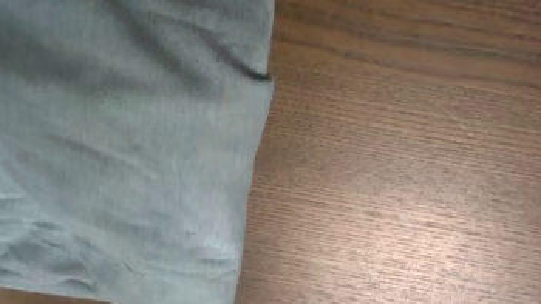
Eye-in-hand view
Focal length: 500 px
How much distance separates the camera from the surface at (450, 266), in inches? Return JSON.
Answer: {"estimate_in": 10.6}
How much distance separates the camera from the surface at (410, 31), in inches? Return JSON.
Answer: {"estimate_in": 8.7}
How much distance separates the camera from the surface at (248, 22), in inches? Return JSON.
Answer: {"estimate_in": 8.3}
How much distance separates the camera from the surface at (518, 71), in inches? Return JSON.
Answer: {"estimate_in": 9.1}
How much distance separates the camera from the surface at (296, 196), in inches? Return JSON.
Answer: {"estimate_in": 9.8}
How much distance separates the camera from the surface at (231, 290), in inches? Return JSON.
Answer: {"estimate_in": 9.6}
